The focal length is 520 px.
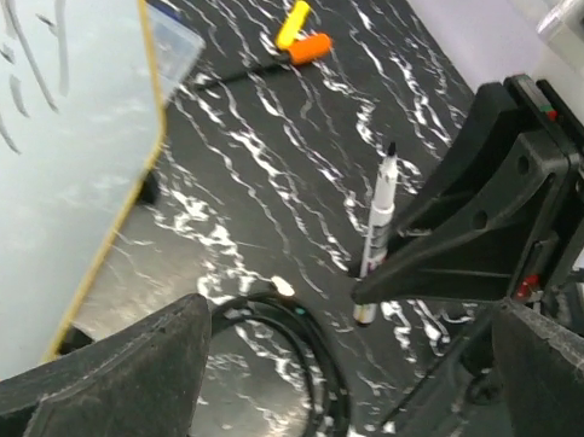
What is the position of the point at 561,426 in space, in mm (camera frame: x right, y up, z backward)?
(50, -39, -90)

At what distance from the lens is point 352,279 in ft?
1.830

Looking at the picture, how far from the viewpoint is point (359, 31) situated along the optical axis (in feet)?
2.377

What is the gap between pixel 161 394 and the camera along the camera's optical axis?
113mm

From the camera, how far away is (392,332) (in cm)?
55.0

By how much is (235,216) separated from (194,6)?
25.9cm

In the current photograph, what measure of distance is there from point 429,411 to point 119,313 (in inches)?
12.76

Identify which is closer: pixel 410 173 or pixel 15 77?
pixel 15 77

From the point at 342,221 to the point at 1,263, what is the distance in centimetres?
35.0

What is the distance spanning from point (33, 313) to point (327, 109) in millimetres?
402

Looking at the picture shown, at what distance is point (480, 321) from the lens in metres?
0.603

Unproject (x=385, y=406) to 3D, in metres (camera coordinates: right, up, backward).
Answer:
(0.094, -0.190, -0.512)

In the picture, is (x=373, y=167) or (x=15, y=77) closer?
(x=15, y=77)

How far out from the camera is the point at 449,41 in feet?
2.631

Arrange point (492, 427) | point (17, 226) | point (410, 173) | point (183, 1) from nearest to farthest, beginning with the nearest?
point (17, 226) → point (492, 427) → point (183, 1) → point (410, 173)

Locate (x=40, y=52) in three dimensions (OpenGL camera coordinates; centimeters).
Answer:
(-12.8, 8.5, -29.0)

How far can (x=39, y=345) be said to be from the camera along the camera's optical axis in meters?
0.384

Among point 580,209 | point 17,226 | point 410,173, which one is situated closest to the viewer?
point 580,209

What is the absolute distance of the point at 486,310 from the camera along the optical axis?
24.20 inches

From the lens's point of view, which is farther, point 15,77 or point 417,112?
point 417,112

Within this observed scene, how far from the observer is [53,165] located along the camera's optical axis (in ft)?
1.096

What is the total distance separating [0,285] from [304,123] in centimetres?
38.1

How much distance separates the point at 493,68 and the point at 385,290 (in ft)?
2.122
